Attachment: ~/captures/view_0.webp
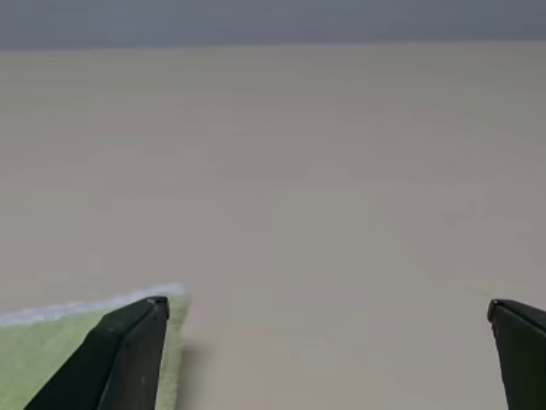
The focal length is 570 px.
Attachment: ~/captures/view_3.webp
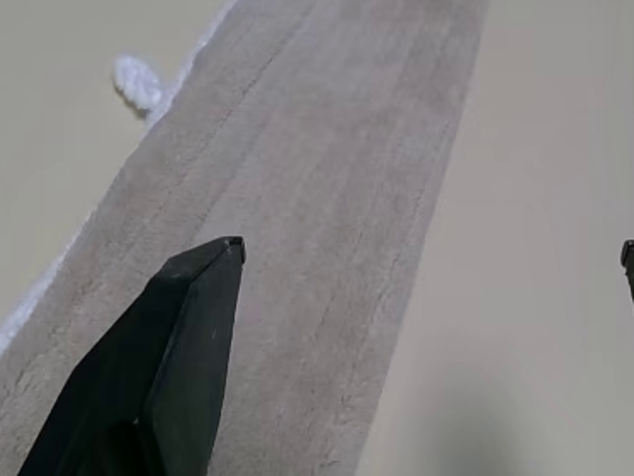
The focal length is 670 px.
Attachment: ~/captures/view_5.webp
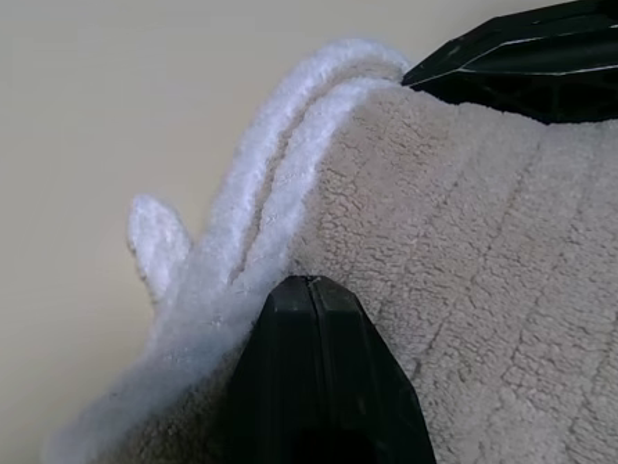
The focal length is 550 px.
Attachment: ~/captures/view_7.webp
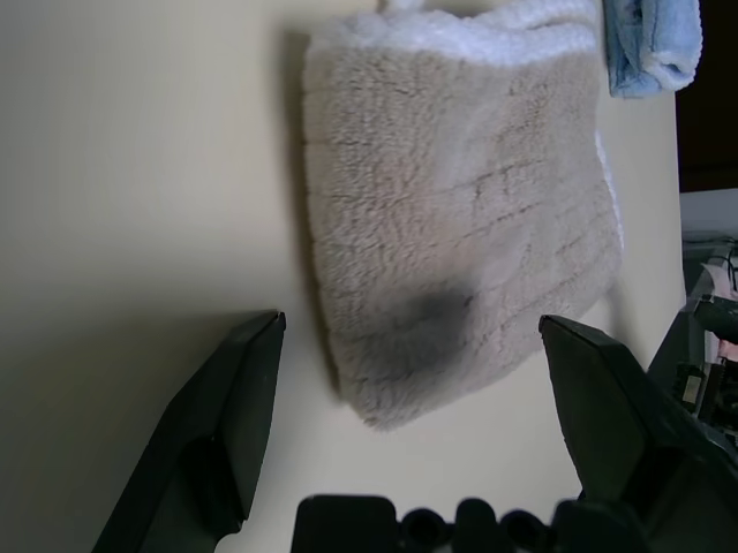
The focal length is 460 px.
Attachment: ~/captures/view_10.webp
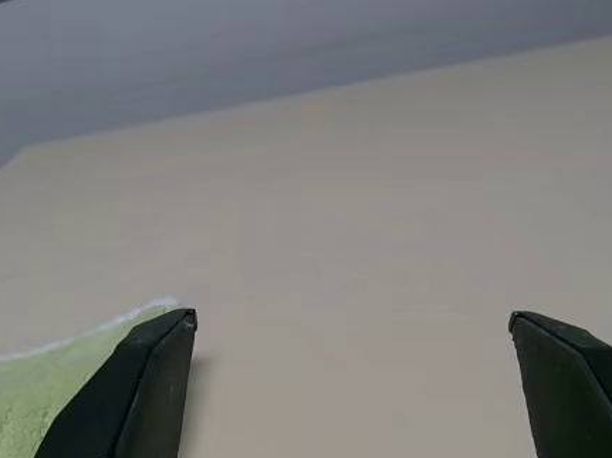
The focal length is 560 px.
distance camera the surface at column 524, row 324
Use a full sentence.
Relative to the camera, the surface at column 524, row 324 sits at a depth of 4.5 inches.
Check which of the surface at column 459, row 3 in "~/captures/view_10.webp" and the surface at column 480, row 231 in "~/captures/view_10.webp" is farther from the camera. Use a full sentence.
Between the surface at column 459, row 3 in "~/captures/view_10.webp" and the surface at column 480, row 231 in "~/captures/view_10.webp", the greater distance from the camera belongs to the surface at column 459, row 3 in "~/captures/view_10.webp".
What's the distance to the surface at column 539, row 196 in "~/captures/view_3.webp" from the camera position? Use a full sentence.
The camera is separated from the surface at column 539, row 196 in "~/captures/view_3.webp" by 9.5 inches.
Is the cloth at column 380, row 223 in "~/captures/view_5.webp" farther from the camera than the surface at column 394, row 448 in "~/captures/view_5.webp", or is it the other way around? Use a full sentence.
Of the cloth at column 380, row 223 in "~/captures/view_5.webp" and the surface at column 394, row 448 in "~/captures/view_5.webp", the one farther from the camera is the cloth at column 380, row 223 in "~/captures/view_5.webp".
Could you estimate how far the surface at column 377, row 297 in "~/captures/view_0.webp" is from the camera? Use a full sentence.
The surface at column 377, row 297 in "~/captures/view_0.webp" lies at roughly 12.6 inches from the camera.
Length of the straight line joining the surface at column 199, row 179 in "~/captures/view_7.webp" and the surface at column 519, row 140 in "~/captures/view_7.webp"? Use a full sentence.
As the crow flies, the surface at column 199, row 179 in "~/captures/view_7.webp" to the surface at column 519, row 140 in "~/captures/view_7.webp" is 4.1 inches.
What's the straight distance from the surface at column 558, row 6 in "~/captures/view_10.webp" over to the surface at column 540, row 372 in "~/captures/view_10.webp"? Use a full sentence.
Between the surface at column 558, row 6 in "~/captures/view_10.webp" and the surface at column 540, row 372 in "~/captures/view_10.webp", the distance is 49.5 inches.
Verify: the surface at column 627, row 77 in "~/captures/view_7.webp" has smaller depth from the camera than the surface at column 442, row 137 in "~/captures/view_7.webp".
No
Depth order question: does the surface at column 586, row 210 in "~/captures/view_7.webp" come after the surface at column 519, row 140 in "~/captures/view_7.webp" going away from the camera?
Yes
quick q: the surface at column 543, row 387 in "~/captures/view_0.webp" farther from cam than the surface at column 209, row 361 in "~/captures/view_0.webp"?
No
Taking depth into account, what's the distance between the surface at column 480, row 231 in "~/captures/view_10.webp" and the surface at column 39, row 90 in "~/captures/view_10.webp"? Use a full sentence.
The surface at column 39, row 90 in "~/captures/view_10.webp" lies at a distance from the surface at column 480, row 231 in "~/captures/view_10.webp" of about 41.5 inches.
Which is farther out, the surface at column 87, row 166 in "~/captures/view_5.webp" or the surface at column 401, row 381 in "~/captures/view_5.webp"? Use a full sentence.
Given the surface at column 87, row 166 in "~/captures/view_5.webp" and the surface at column 401, row 381 in "~/captures/view_5.webp", the farther one from the lens is the surface at column 87, row 166 in "~/captures/view_5.webp".
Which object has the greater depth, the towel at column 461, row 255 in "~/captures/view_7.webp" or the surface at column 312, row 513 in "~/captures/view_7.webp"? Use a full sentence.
Of the towel at column 461, row 255 in "~/captures/view_7.webp" and the surface at column 312, row 513 in "~/captures/view_7.webp", the one with the larger depth is the towel at column 461, row 255 in "~/captures/view_7.webp".
